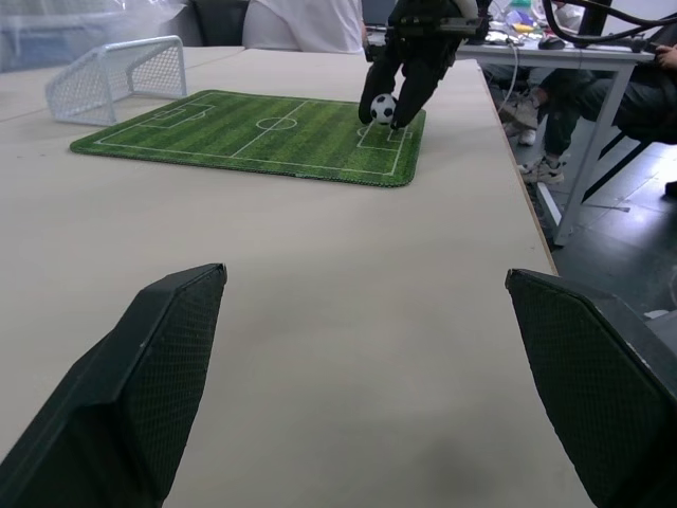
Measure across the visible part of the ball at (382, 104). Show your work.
True size ~ 2.1 cm
Edges: (382, 94), (382, 123)
Size in the image = 123 - 94 = 29 px
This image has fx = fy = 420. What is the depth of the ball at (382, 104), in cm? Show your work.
Distance = focal length * true size / size in the image = 420 * 2.1 / 29 = 30.4 cm
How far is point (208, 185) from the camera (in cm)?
24.2
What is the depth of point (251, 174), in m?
0.26
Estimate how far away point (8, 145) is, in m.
0.29
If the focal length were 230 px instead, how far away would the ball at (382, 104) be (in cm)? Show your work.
Distance = focal length * true size / size in the image = 230 * 2.1 / 29 = 16.7 cm
